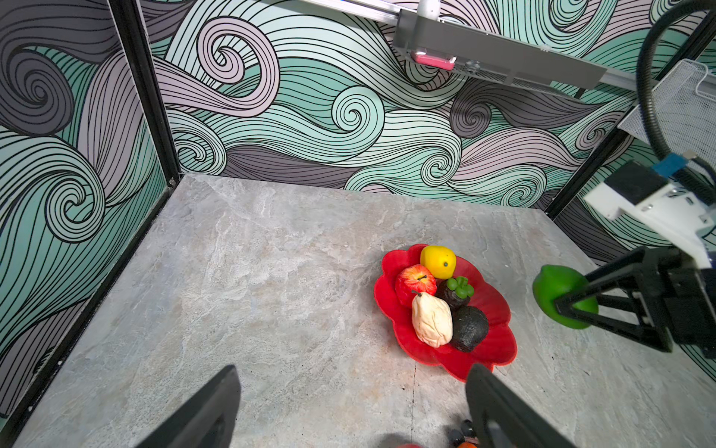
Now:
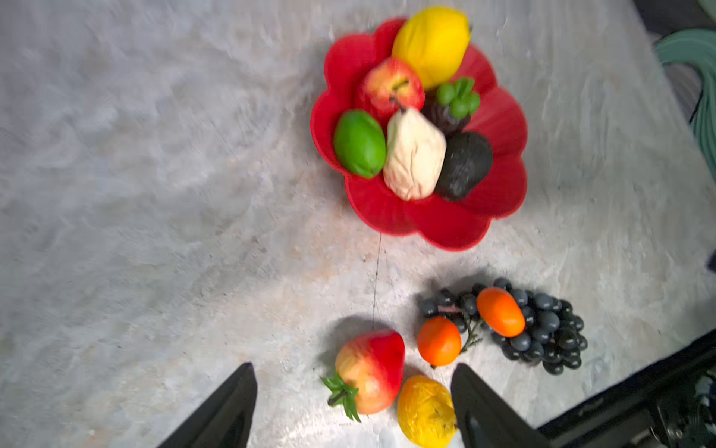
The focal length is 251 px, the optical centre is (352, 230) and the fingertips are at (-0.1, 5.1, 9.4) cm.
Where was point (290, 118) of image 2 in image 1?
[357, 288]
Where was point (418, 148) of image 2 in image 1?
[436, 314]
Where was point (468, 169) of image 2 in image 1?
[471, 328]
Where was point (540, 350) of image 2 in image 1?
out of view
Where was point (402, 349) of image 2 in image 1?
out of view
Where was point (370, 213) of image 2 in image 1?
[408, 348]
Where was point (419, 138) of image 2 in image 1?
[435, 309]
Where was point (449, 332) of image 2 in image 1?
out of view
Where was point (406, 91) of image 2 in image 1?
[425, 281]
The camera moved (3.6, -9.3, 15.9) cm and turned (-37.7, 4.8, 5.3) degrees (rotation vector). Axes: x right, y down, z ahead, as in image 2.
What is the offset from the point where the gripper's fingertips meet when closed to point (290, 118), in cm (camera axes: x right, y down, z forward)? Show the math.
Same point in image 1: (357, 288)
Lens distortion: small
Without the rotation = (357, 288) rotated by (37.7, -4.8, -5.3) degrees = (332, 115)
Shift in x = 332 - 290 = 42 px
Pixels from centre = 332 - 352 = -20 px
Depth = (focal length * move right - pixels from centre * move ahead) / shift = (251 * 3.6 - (-20) * 15.9) / 42 = (903.6 - (-318)) / 42 = 1221.6 / 42 = 29.1 cm
Right of the camera ~ -7.2 cm
Down from the camera ~ -12.0 cm
Offset = (right, down, depth) - fingertips = (-7.2, -12.0, 29.1) - (-0.1, 5.1, 9.4) = (-7.1, -17.1, 19.7) cm
Between the fingers? no
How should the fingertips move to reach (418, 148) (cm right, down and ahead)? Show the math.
Same point in image 1: (436, 314)
Lens distortion: small, but non-square pixels can throw off triangulation
Estimated depth ~ 23.8 cm
Right of the camera ~ 6.2 cm
Down from the camera ~ -7.2 cm
Offset = (right, down, depth) - fingertips = (6.2, -7.2, 23.8) - (-0.1, 5.1, 9.4) = (6.3, -12.3, 14.4) cm
Between the fingers? no
